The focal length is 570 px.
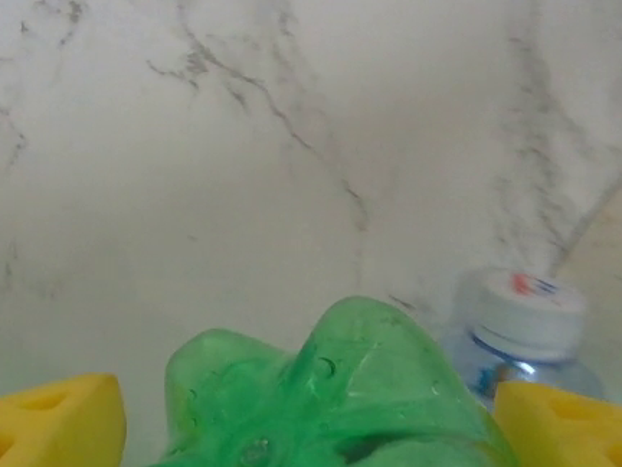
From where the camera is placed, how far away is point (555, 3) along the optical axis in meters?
0.186

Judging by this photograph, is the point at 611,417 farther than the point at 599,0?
No

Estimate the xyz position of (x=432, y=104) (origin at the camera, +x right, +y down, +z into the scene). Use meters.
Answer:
(0.038, -0.040, 0.176)

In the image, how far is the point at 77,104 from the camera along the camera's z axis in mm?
129

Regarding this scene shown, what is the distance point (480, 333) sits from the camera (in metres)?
0.180

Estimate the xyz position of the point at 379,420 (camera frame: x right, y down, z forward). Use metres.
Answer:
(0.010, 0.026, 0.079)

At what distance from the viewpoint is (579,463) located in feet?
0.221

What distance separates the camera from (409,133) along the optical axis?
0.175 metres

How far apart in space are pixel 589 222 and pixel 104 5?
19.2cm

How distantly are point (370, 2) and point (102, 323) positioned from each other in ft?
0.372

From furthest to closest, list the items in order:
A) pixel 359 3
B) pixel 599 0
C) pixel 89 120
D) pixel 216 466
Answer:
pixel 599 0
pixel 359 3
pixel 89 120
pixel 216 466

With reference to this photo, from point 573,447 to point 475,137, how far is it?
5.24 inches

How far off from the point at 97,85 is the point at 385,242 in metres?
0.098

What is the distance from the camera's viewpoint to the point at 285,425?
0.266 feet

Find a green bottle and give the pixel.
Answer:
(303, 464)

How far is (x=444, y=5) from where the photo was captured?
16.7 cm

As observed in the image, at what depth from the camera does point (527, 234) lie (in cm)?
21.3

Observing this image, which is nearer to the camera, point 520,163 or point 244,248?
point 244,248
